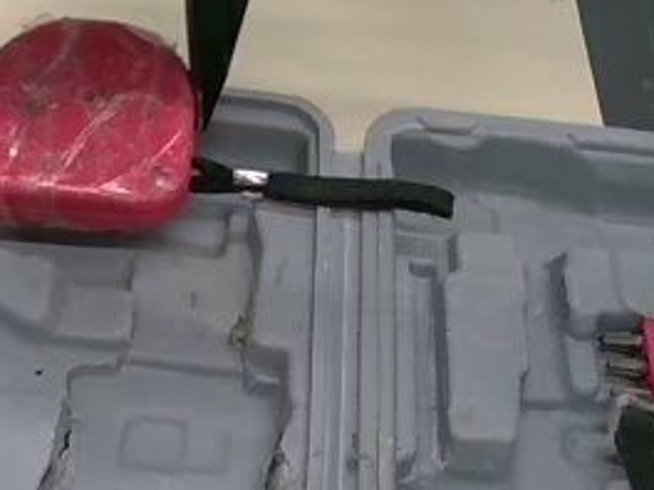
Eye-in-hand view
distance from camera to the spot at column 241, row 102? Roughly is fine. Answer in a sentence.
I'd say 28 cm.

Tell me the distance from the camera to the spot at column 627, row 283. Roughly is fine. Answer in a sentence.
I'd estimate 25 cm.

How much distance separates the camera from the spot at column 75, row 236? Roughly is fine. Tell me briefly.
Depth: 25 cm.

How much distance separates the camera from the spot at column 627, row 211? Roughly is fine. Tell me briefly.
Roughly 28 cm.

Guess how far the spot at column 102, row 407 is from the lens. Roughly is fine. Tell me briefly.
Depth: 23 cm.

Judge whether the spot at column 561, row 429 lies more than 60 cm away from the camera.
no

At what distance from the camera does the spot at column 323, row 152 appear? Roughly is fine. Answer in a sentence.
It's roughly 27 cm from the lens.

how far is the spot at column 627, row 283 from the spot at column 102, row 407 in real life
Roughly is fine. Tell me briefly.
About 13 cm, straight-line.

